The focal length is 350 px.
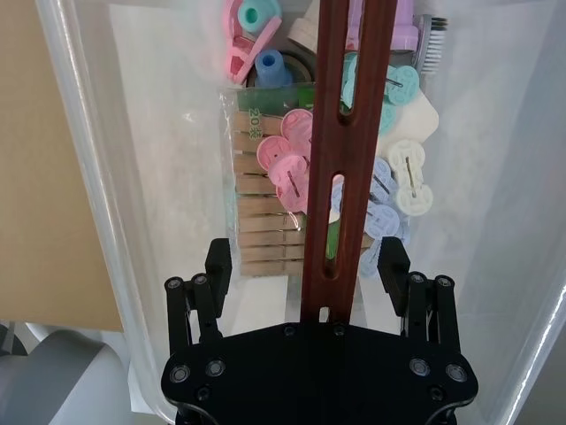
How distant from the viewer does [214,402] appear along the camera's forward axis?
100 mm

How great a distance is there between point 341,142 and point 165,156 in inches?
8.72

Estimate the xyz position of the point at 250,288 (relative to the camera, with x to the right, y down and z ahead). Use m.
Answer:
(-0.026, 0.065, 0.303)

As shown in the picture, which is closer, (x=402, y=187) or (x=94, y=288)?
(x=402, y=187)

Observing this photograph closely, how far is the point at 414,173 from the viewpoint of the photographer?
24.5cm

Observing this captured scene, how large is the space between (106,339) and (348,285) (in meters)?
0.52

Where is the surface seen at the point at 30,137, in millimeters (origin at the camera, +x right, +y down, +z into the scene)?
(-247, -74, 339)

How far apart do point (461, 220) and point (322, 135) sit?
239mm

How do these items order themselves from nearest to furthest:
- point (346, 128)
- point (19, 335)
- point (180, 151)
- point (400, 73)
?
point (346, 128) < point (400, 73) < point (180, 151) < point (19, 335)

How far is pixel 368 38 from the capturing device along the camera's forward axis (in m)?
0.10

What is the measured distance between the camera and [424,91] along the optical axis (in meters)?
0.24

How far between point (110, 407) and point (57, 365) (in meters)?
0.11

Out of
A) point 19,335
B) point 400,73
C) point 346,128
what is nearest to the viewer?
point 346,128

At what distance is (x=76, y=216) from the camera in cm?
37.7

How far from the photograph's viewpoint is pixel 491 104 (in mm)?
245

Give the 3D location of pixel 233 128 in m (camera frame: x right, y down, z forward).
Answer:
(-0.035, -0.062, 0.258)

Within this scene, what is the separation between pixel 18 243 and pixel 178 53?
315mm

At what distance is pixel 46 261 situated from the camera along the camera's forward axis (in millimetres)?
409

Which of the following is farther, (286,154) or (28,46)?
(28,46)

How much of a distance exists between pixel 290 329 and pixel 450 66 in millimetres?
213

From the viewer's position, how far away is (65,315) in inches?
17.62

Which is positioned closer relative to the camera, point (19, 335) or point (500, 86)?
point (500, 86)

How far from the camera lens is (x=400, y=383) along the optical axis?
0.10 metres
